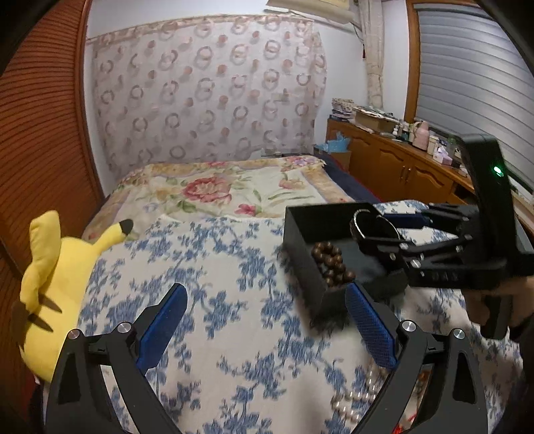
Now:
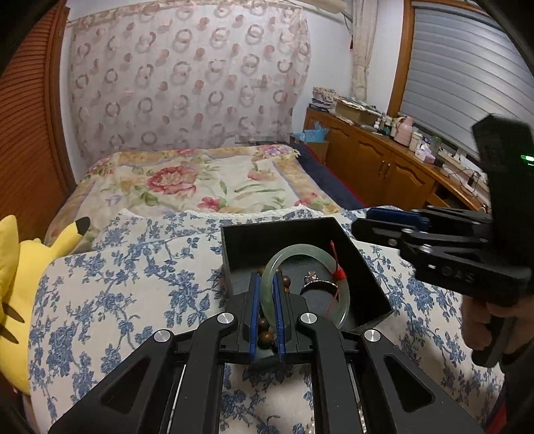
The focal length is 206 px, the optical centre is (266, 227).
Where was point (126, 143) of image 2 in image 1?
[155, 157]
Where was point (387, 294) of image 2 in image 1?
hidden
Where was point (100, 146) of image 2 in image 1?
[128, 160]
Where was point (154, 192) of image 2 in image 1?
[191, 200]
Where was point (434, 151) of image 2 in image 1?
[450, 152]
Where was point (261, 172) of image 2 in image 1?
[291, 181]
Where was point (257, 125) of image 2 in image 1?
[282, 138]
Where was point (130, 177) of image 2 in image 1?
[165, 187]
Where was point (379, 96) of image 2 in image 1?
[395, 103]
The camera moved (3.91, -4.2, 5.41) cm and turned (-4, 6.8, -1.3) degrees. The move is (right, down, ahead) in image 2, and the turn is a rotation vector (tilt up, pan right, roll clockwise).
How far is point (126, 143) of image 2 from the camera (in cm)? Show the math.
Same point in image 1: (155, 157)
Lens distortion: too large to triangulate
Depth by eye ≈ 146.9 cm
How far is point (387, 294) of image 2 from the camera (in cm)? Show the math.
Same point in image 1: hidden, so can't triangulate
Depth by eye ≈ 22.1 cm
